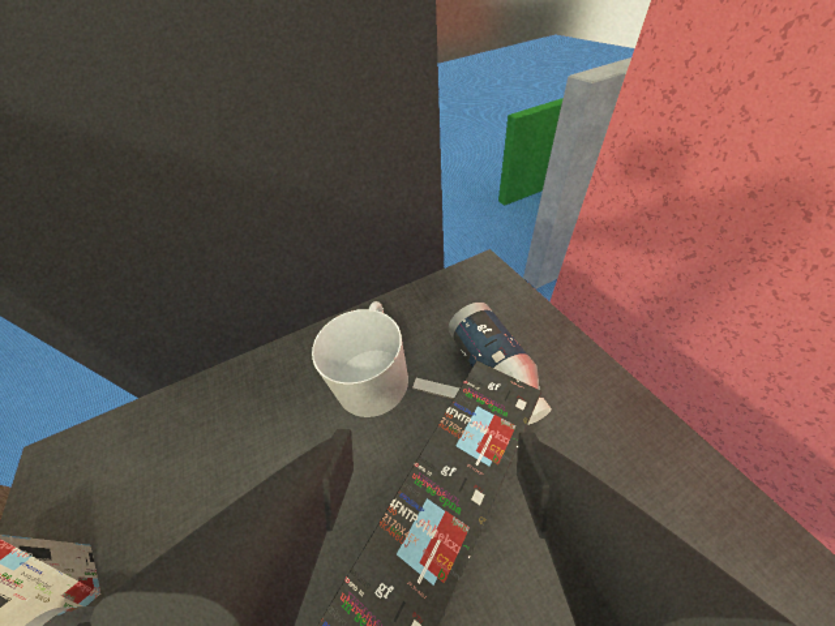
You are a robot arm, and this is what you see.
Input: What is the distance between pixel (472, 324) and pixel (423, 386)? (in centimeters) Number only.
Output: 10.1
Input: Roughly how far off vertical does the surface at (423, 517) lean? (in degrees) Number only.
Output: 90
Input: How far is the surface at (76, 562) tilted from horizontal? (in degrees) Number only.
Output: 90
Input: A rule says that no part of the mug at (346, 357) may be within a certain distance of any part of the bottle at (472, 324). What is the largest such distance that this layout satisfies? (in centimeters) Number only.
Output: 6.9
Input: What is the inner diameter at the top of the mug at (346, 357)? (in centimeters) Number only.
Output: 9.6
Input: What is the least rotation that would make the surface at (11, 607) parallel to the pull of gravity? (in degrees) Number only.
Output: 29
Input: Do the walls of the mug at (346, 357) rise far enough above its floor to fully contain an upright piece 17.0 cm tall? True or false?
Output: false
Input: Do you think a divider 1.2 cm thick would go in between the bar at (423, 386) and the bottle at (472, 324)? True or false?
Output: true
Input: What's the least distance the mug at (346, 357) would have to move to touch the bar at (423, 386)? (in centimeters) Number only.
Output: 0.8
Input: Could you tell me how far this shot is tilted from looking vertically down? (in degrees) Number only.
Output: 41
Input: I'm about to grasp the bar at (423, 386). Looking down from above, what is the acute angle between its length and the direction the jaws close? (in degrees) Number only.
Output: 16
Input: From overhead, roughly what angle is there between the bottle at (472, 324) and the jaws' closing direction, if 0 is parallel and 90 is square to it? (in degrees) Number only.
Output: 64
